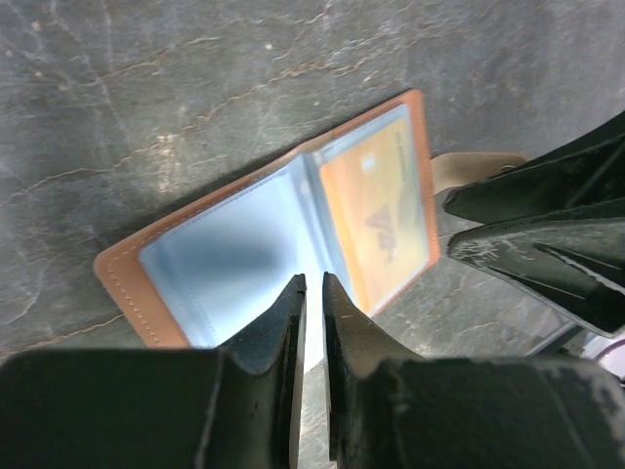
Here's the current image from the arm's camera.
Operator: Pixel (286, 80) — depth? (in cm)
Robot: Roughly 14.5 centimeters.
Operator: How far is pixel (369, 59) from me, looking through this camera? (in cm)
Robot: Roughly 16.6 centimeters.
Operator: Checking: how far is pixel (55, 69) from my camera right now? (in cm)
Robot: Roughly 10.2 centimeters.
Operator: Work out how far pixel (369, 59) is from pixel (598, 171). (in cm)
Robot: Roughly 11.5 centimeters.
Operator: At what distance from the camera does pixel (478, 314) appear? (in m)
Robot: Roughly 0.304 meters.
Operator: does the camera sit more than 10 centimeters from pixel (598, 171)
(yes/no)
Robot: Yes.
